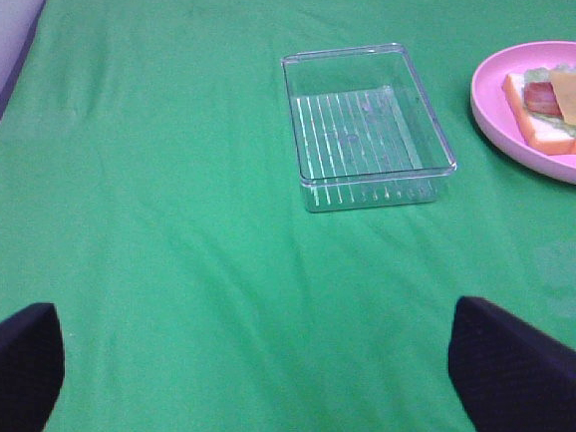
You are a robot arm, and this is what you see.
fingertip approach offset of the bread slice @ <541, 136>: 13.8in.
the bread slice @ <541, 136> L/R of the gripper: Right.
